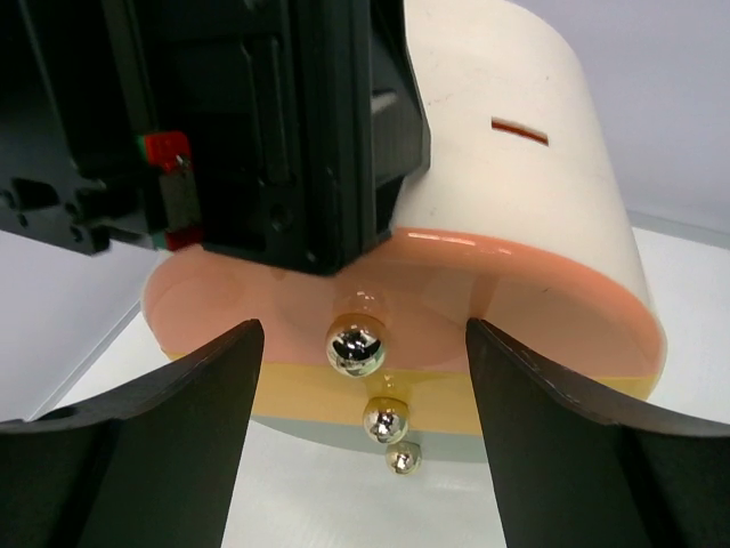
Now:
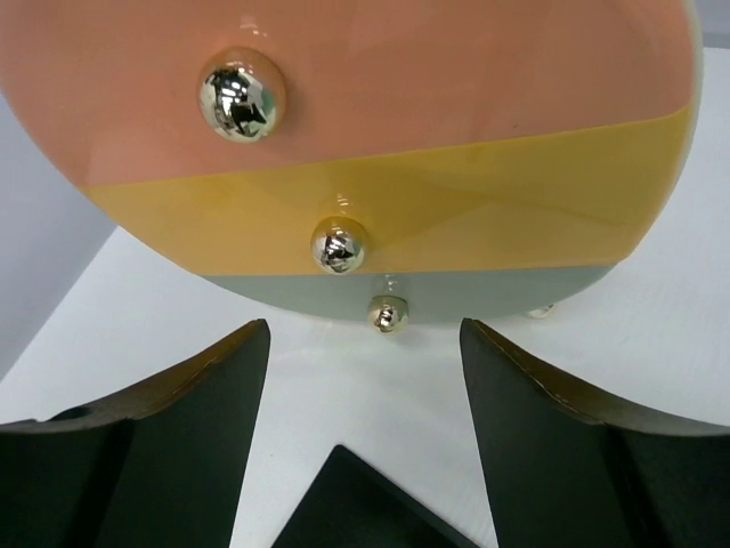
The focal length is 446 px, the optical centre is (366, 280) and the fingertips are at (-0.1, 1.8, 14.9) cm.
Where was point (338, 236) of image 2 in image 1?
[387, 413]
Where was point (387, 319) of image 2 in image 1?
[403, 462]
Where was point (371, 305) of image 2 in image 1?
[388, 449]
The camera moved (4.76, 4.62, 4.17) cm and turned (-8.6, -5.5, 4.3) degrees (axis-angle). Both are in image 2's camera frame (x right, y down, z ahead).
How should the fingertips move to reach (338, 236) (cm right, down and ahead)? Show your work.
Same point in image 1: (387, 413)
Lens distortion: small
Corrected for the turn = (387, 413) rotated by (8.6, 5.5, -4.3) degrees = (436, 340)
Parallax in y = 340 - 236 = 104 px
Pixels from centre = 340 - 280 = 60 px
Depth = (focal length * move down - pixels from centre * move ahead) / parallax = (446 * 4.62 - 60 * 4.17) / 104 = (2060.52 - 250.2) / 104 = 1810.32 / 104 = 17.4 cm
Right of the camera = (x - centre x) * depth / focal length = (338 - 366) * 17.4 / 446 = -1.1 cm
Down from the camera = (y - centre y) * depth / focal length = (236 - 280) * 17.4 / 446 = -1.7 cm
From the fingertips = (right, down, depth) - fingertips = (-1.1, -1.7, 17.4) - (-0.1, 1.8, 14.9) = (-1.0, -3.5, 2.5) cm
If I closed now, would that point be between the fingertips? no
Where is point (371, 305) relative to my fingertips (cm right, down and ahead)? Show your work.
Same point in image 1: (388, 449)
Lens distortion: small
Corrected for the turn = (388, 449) rotated by (8.6, 5.5, -4.3) degrees = (439, 374)
Parallax in y = 374 - 305 = 69 px
Pixels from centre = 374 - 280 = 94 px
Depth = (focal length * move down - pixels from centre * move ahead) / parallax = (446 * 4.62 - 94 * 4.17) / 69 = (2060.52 - 391.98) / 69 = 1668.54 / 69 = 24.2 cm
Right of the camera = (x - centre x) * depth / focal length = (371 - 366) * 24.2 / 446 = 0.3 cm
Down from the camera = (y - centre y) * depth / focal length = (305 - 280) * 24.2 / 446 = 1.4 cm
From the fingertips = (right, down, depth) - fingertips = (0.3, 1.4, 24.2) - (-0.1, 1.8, 14.9) = (0.4, -0.4, 9.3) cm
If I closed now, would that point be between the fingertips? no
